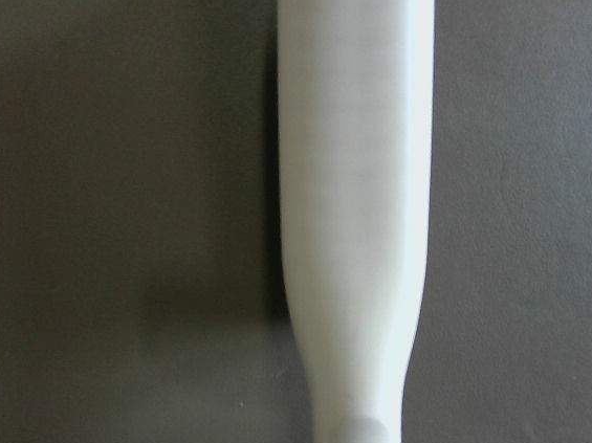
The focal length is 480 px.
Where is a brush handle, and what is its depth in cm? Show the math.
Location: (355, 39)
Endpoints: (282, 232), (426, 232)
Size in the image = 426 - 282 = 144 px
Real size ≈ 3.9 cm
Distance from the camera = focal length · real size / size in the image = 480 · 3.9 / 144 = 13.0 cm
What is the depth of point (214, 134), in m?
0.179
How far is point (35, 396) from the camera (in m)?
0.186
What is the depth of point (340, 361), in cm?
11.8
